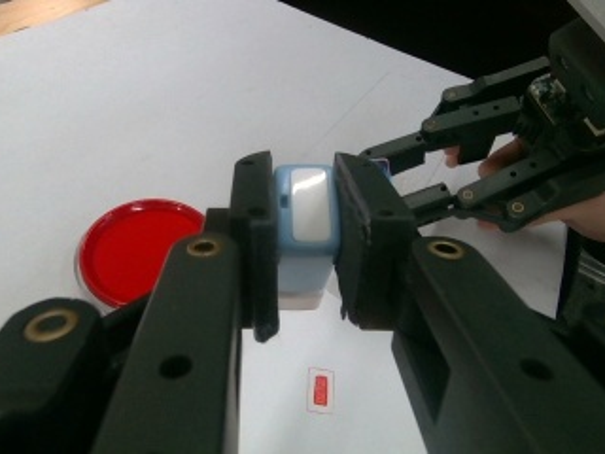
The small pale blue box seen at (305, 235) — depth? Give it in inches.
4.0

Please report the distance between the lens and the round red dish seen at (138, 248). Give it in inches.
8.7

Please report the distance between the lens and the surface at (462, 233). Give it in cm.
30.2

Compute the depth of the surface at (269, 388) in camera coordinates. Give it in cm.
20.0

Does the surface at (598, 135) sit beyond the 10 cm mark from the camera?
yes

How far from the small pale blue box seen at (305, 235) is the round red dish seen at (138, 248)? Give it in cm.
15.2

